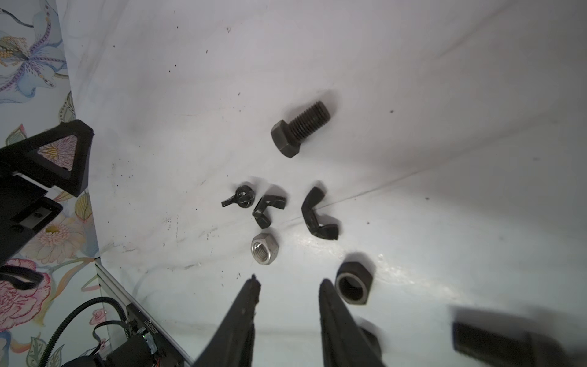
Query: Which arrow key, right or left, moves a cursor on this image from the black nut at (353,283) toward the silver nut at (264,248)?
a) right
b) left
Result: b
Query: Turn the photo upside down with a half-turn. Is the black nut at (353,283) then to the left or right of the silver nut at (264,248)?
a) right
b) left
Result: b
